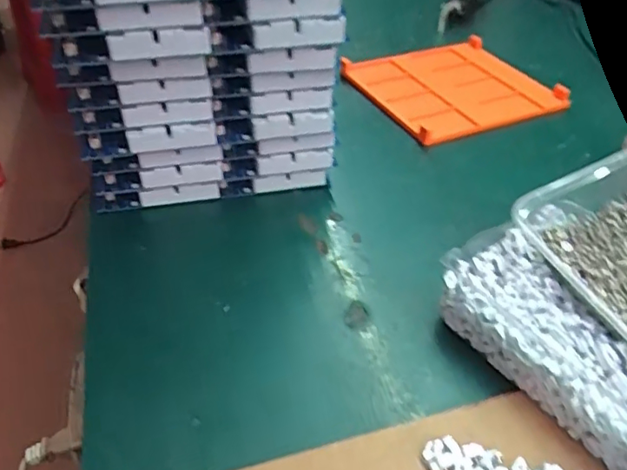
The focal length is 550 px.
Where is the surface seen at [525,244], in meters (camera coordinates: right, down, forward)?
(0.138, 0.006, 0.355)

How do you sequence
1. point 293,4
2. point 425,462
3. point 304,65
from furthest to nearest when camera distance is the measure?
1. point 304,65
2. point 293,4
3. point 425,462

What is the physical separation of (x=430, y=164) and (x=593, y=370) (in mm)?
248

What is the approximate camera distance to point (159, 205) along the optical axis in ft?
1.437

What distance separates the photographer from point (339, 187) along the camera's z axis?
1.481 ft

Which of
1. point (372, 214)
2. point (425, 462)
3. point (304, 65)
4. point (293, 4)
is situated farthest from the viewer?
point (372, 214)

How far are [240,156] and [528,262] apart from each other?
0.733 feet

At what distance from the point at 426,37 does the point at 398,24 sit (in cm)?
7.0

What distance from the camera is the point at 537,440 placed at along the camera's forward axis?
293 mm

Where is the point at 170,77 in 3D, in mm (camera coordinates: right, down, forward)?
(-94, -104, 361)

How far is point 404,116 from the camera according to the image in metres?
0.539

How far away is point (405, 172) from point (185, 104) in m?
0.197

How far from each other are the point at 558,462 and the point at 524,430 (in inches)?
0.88

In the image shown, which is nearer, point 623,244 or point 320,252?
point 623,244

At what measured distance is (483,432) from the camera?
29.6cm

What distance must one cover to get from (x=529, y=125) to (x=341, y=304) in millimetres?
310

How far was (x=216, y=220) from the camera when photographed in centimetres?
44.1

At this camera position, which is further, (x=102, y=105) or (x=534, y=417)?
(x=102, y=105)

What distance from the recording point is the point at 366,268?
0.403m

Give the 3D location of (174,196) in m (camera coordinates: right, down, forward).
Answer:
(-0.110, -0.031, 0.435)

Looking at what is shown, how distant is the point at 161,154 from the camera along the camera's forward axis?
40.1cm

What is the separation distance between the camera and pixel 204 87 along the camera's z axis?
14.78 inches

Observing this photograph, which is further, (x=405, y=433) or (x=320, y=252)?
(x=320, y=252)
